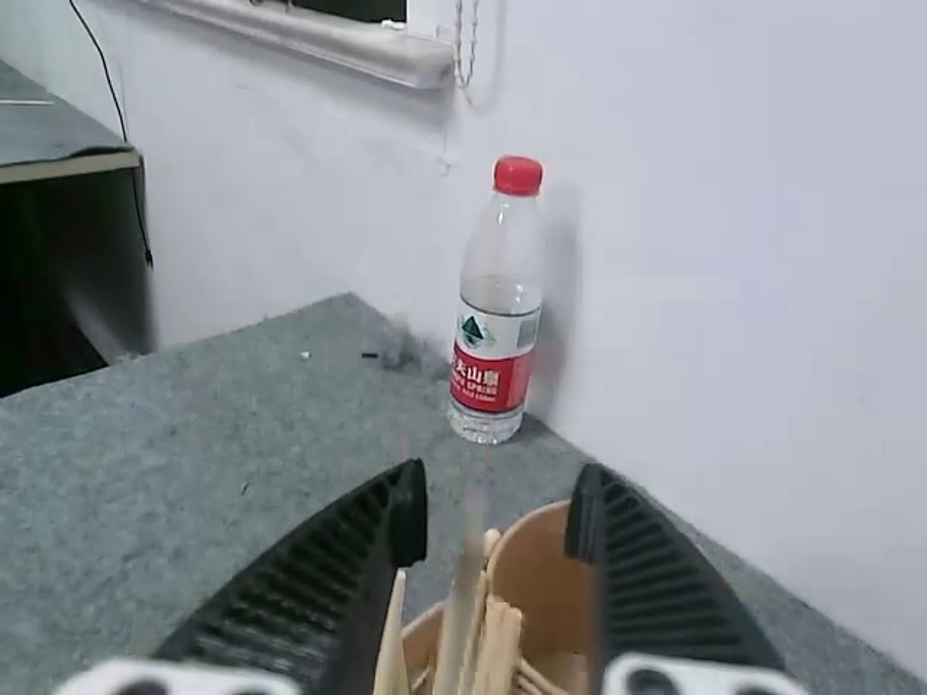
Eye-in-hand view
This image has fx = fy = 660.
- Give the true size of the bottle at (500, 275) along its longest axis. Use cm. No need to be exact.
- It's 22 cm long.
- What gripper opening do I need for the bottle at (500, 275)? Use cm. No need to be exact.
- 6 cm, roughly.
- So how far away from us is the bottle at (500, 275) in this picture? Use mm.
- It's about 458 mm away.
